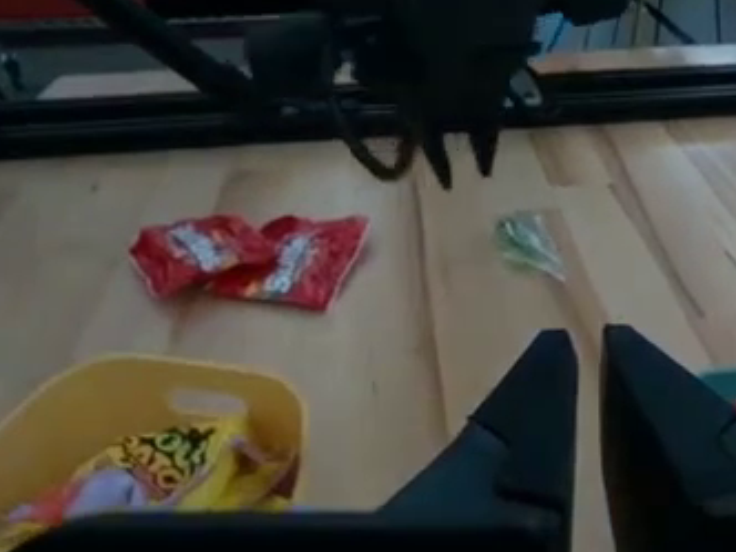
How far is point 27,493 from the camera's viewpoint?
0.915 feet

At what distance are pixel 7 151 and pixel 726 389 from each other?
54.7cm

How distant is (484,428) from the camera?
7.3cm

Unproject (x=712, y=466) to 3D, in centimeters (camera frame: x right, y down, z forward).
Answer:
(3.1, 1.7, 6.1)

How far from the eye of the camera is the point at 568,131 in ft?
1.843

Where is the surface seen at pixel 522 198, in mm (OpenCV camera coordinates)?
(107, -53, 486)

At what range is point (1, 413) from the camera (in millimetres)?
370

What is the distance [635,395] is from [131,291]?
39.7 cm

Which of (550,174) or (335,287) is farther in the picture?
(550,174)

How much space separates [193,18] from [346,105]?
0.357 metres

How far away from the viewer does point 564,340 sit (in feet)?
0.321

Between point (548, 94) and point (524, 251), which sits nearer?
point (524, 251)

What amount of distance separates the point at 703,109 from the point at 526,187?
0.656 ft

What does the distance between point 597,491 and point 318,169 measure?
13.11 inches

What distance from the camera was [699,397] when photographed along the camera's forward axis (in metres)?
0.075

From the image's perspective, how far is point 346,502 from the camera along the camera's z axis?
30.2cm

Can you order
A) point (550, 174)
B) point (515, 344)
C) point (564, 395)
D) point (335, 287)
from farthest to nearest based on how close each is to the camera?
1. point (550, 174)
2. point (335, 287)
3. point (515, 344)
4. point (564, 395)

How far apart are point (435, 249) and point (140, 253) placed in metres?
0.175

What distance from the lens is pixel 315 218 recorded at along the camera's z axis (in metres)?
0.488

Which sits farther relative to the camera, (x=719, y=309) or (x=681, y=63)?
(x=681, y=63)

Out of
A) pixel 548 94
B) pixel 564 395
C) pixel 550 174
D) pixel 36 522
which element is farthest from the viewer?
pixel 548 94

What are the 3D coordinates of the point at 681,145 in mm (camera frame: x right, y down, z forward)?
(245, -102, 527)

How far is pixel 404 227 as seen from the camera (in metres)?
0.468
